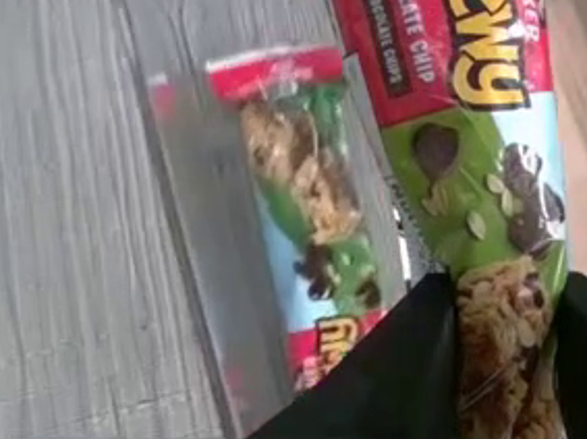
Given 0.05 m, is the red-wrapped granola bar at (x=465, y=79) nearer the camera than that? No.
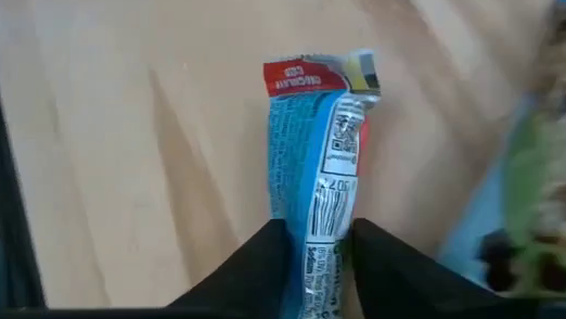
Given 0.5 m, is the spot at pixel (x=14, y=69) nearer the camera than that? Yes.
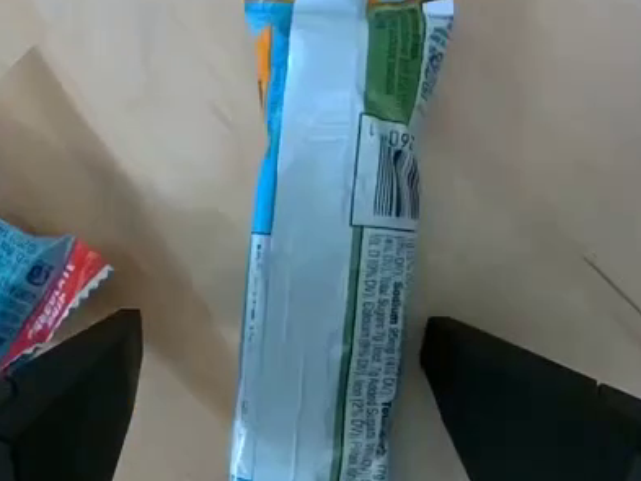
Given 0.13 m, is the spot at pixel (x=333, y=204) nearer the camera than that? Yes.
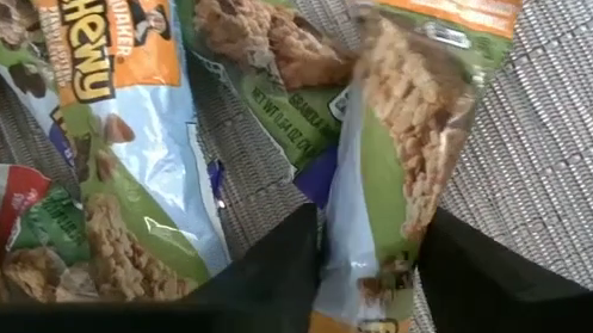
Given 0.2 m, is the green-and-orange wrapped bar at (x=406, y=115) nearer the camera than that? Yes.
